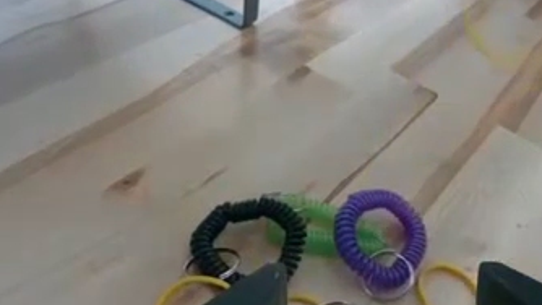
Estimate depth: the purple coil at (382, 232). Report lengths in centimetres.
Its depth is about 25.5 centimetres.

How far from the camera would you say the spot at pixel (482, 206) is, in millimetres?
The camera is 281 millimetres from the spot at pixel (482, 206).

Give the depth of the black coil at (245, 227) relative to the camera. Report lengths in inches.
Around 10.1 inches.

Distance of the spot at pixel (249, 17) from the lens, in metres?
The spot at pixel (249, 17) sits about 0.393 metres away.

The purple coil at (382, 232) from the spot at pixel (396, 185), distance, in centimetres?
Roughly 4.1 centimetres.

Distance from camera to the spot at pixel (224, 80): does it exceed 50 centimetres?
No.

